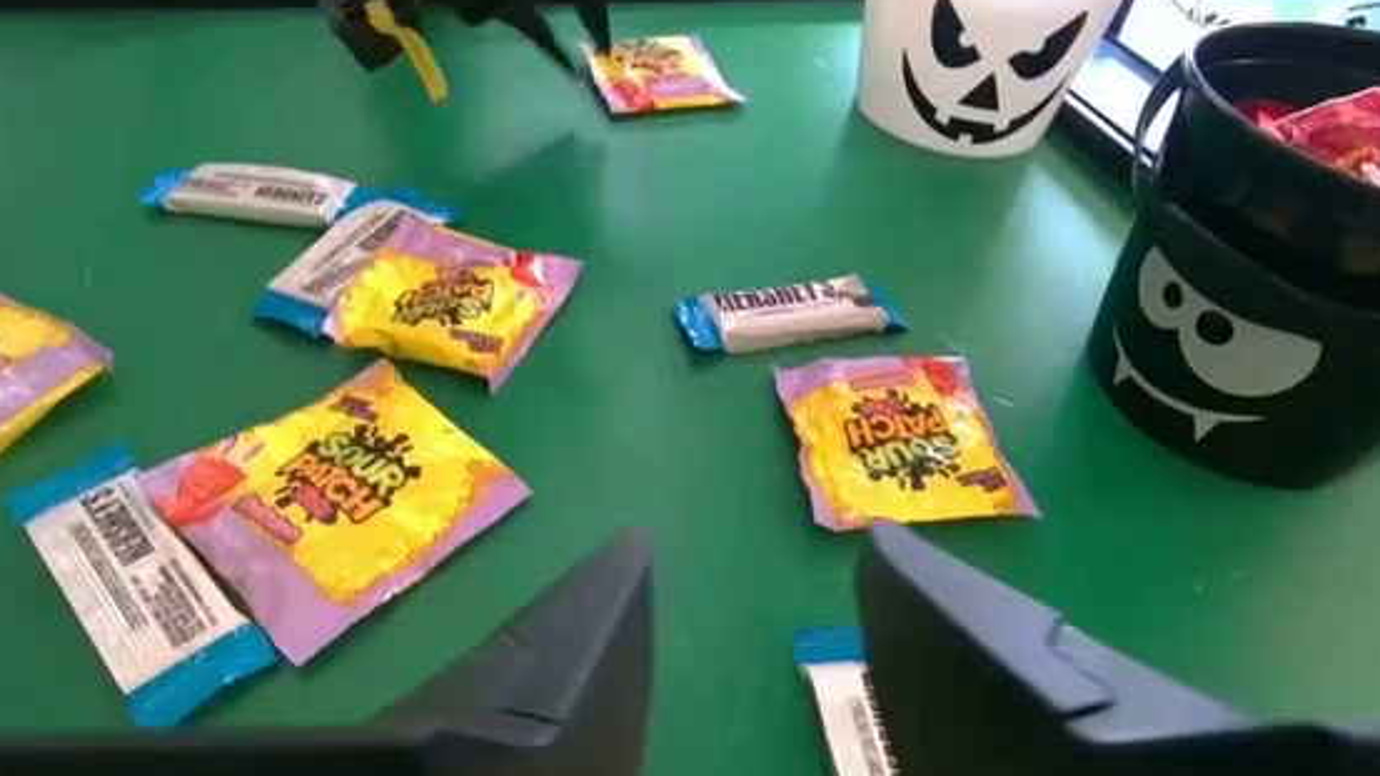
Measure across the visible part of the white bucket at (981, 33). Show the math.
Real span: about 11.2 cm
Opposite edges: (862, 62), (1081, 62)
Apparent span = 1081 - 862 = 219 px
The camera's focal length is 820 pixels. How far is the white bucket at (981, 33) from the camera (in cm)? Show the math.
Depth = focal length * real span / apparent span = 820 * 11.2 / 219 = 41.9 cm
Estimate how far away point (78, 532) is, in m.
0.23
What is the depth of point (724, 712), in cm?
21.8
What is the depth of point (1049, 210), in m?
0.42
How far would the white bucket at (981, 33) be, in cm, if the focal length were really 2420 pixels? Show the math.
Depth = focal length * real span / apparent span = 2420 * 11.2 / 219 = 123.8 cm
